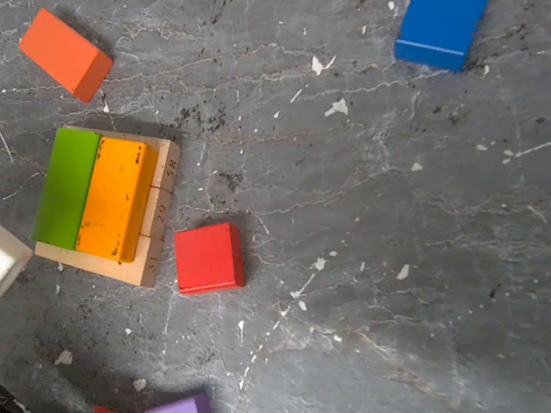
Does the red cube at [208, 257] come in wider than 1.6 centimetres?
Yep
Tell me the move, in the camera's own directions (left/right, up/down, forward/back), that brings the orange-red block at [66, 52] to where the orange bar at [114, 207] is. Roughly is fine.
4 centimetres to the right, 9 centimetres down and 4 centimetres back
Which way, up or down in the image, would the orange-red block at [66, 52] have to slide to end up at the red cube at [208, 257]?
Down
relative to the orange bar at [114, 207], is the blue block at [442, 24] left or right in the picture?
Right
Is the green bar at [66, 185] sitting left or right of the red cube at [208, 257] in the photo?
Left
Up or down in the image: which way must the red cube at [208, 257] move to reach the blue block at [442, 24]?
Up
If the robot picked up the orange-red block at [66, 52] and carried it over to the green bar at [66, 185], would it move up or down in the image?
Down
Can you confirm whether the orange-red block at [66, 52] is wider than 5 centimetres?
Nope
